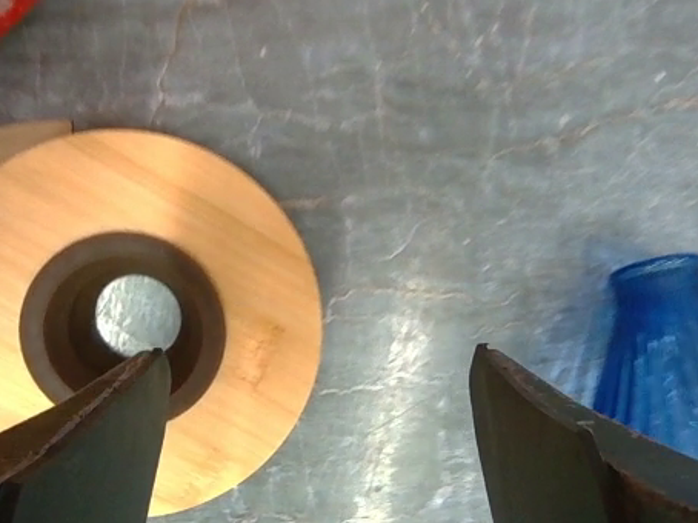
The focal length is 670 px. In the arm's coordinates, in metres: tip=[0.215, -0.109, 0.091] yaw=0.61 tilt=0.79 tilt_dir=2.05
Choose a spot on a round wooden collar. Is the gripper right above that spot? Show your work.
Round wooden collar: at (114, 205)
Going straight down, the gripper lands at: (295, 326)
Error right in the picture ≈ -0.053 m
Error up in the picture ≈ 0.037 m
Picture right, in the arm's axes = (cos(yaw), sin(yaw)) = (cos(0.61), sin(0.61)) = (0.820, 0.573)
Picture up, in the arm's axes = (-sin(yaw), cos(yaw)) = (-0.573, 0.820)
Move = error right * picture right + error up * picture up = -0.053 * (0.820, 0.573) + 0.037 * (-0.573, 0.820) = (-0.065, 0.000) m
New position = tip + move = (0.215, -0.109) + (-0.065, 0.000) = (0.150, -0.109) m
Distance to move = sqrt((-0.065)^2 + 0.000^2) = 0.065 m
Lined up (within 0.02 m)? 0.065 >= 0.02, so no
